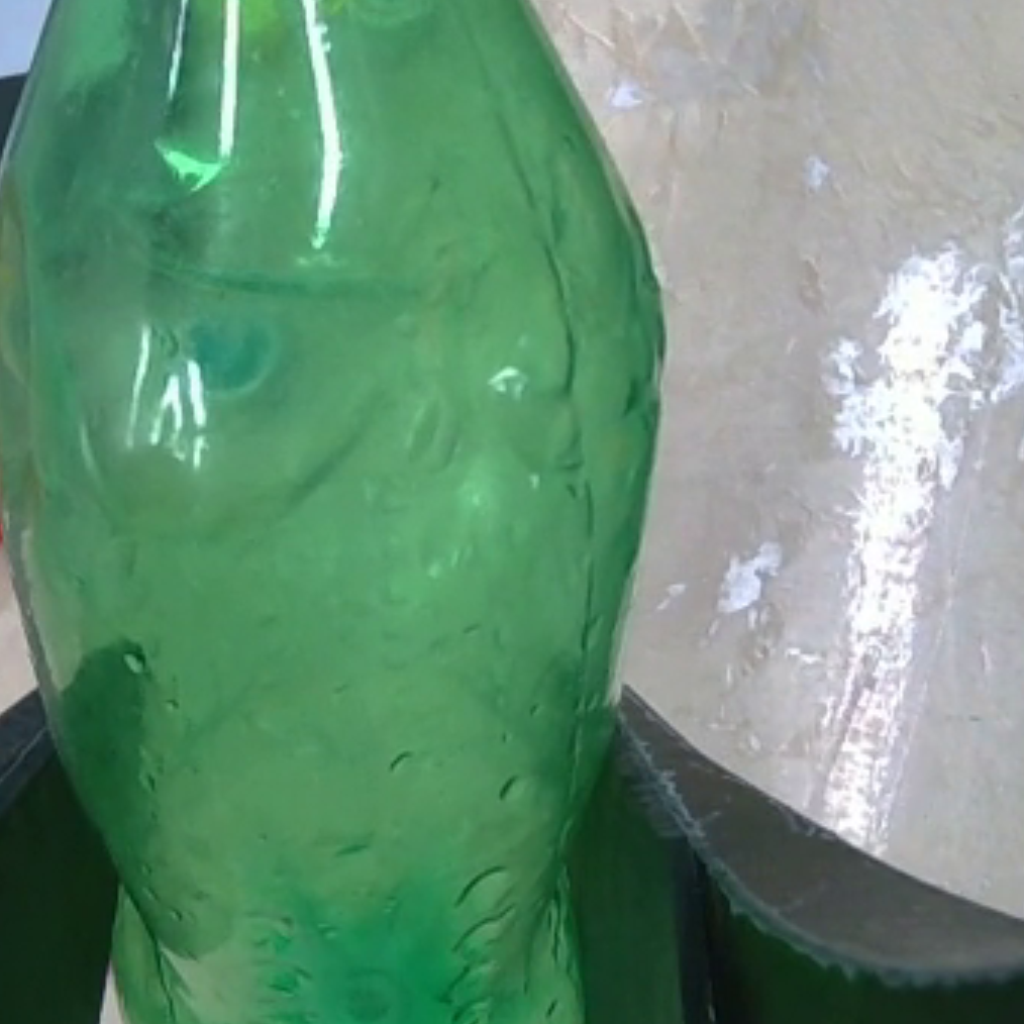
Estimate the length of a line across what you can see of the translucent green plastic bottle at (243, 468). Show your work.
True size ≈ 5.0 cm
Edge pixels: (7, 489), (656, 433)
Apparent size = √((656 − 7)² + (489 − 433)²) = 651 px
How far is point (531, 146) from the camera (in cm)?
8.2
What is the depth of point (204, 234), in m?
0.08
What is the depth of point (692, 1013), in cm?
7.8
